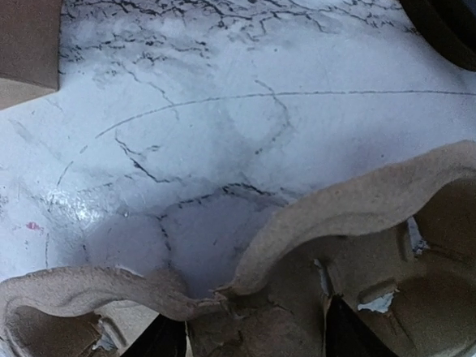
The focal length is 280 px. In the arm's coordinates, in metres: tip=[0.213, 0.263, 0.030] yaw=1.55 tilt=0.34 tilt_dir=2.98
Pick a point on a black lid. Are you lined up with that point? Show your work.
Black lid: pixel (467, 19)
Where the gripper would land: (255, 315)
Gap right in the image ≈ 0.091 m
Gap up in the image ≈ 0.116 m
Image right, in the arm's axes = (cos(yaw), sin(yaw)) = (cos(1.55), sin(1.55)) = (0.021, 1.000)
Image up, in the arm's axes = (-sin(yaw), cos(yaw)) = (-1.000, 0.021)
Move = gap right × image right + gap up × image up = 0.091 × (0.021, 1.000) + 0.116 × (-1.000, 0.021) = (-0.114, 0.093) m
Target = tip + move = (0.213, 0.263) + (-0.114, 0.093) = (0.099, 0.356) m
Distance to move = √((-0.114)² + 0.093²) = 0.147 m
Lined up (within 0.02 m)? 0.147 ≥ 0.02, so no
